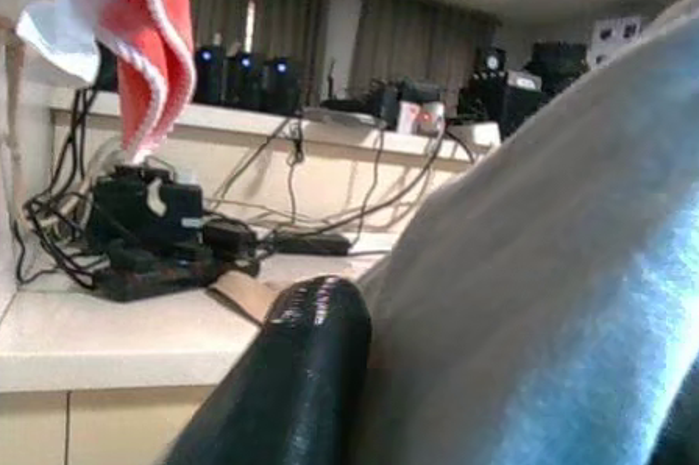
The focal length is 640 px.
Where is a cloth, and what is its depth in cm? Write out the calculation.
Location: (144, 28)
Opposite edges: (102, 18), (189, 10)
Size in the image = √((189 - 102)² + (18 - 10)²) = 87 px
Physical size ≈ 6.2 cm
Distance from the camera = focal length · physical size / size in the image = 640 · 6.2 / 87 = 45.6 cm
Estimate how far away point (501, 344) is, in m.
0.065
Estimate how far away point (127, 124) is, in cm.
50.0
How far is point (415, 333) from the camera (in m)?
0.081
